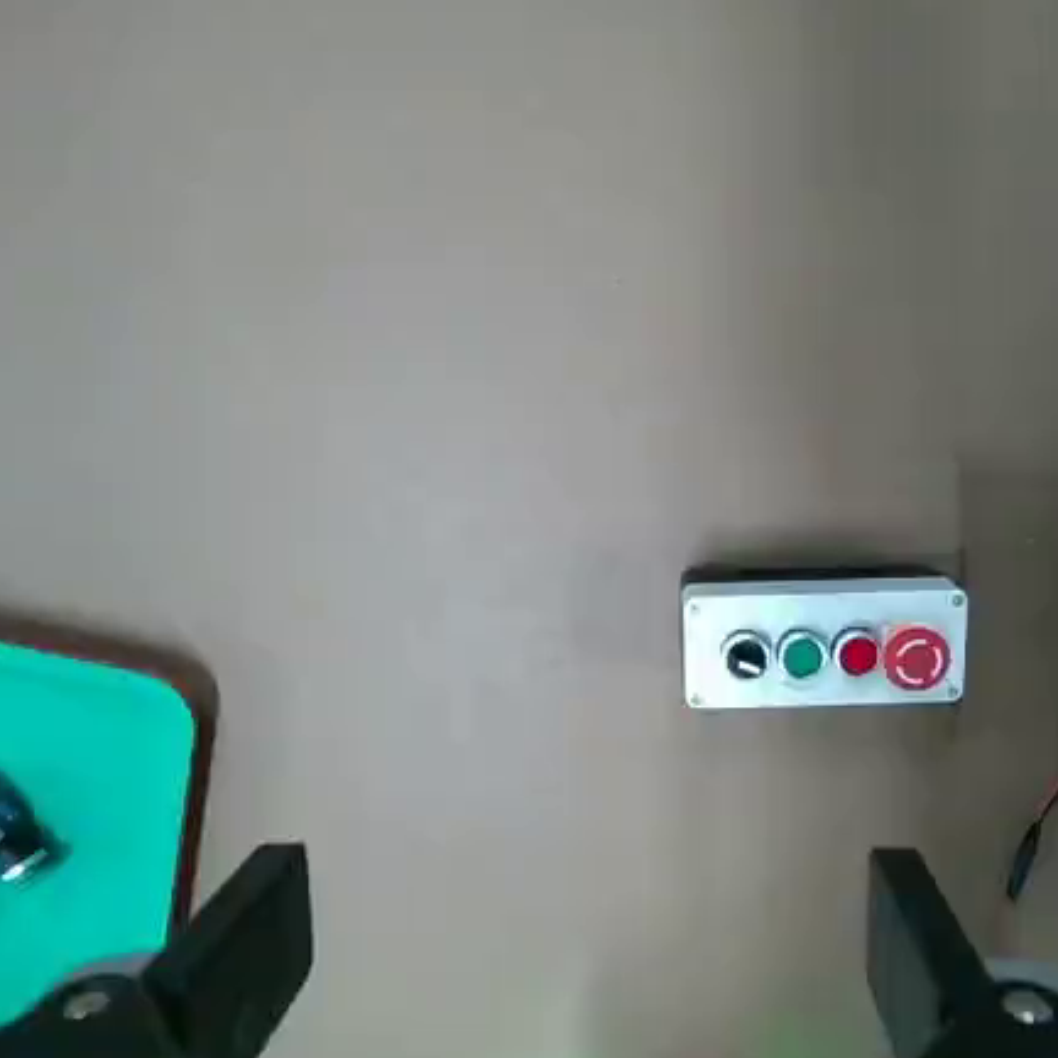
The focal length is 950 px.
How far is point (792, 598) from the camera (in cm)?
57.0
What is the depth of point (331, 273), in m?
0.591
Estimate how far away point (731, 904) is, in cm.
68.7
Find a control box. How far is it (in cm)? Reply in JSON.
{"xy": [792, 640], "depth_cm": 56.5}
